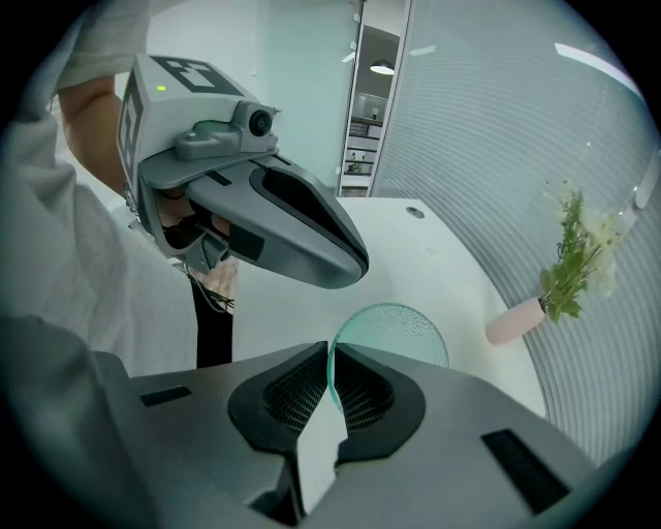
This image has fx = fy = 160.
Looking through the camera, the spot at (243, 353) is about 194 mm away.
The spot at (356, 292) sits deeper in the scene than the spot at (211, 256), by 168 mm.
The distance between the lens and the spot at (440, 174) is 508 mm.
